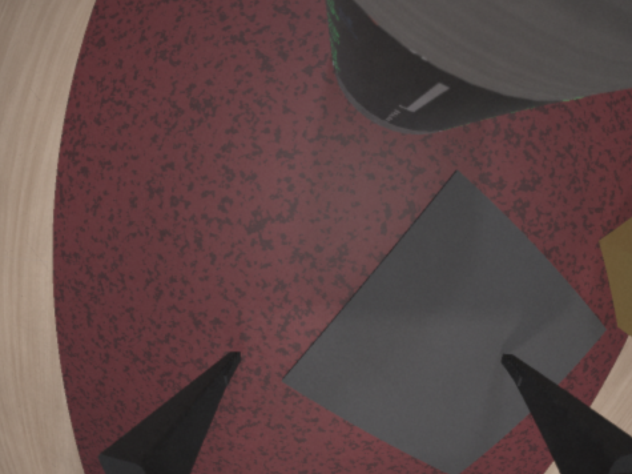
Based on the hand-eye camera, up or down to aim at the tile at pixel 447,333?
A: down B: up
B
The tile at pixel 447,333 — left of the gripper or not?
A: No B: Yes
A
I need to line up with the surface at 619,358. How far sideways?
A: right by 134mm B: left by 134mm
A
Is the fingertip distance to the bottle shorter than 200mm?
A: No B: Yes
B
